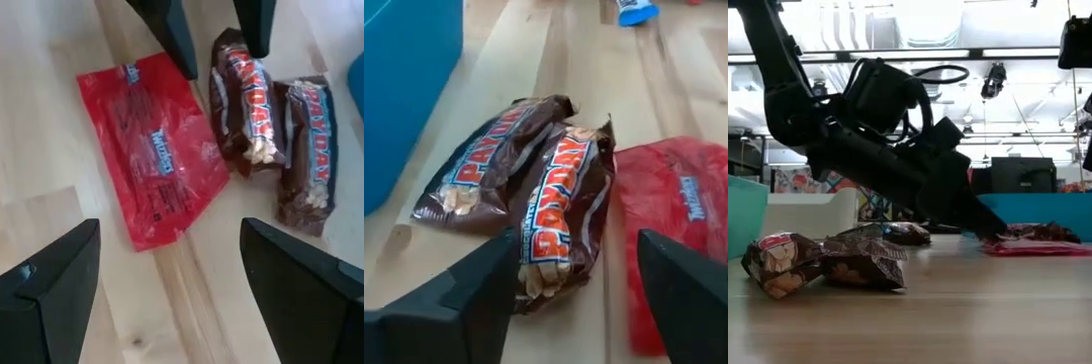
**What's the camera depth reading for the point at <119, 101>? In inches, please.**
I'd say 7.5 in.

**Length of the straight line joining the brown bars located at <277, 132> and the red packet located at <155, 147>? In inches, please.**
Best guess: 2.7 in.

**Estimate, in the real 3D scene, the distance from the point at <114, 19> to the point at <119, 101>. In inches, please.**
Roughly 2.3 in in a straight line.

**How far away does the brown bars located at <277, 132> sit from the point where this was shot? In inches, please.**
7.3 in.

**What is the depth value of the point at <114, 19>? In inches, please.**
About 8.1 in.

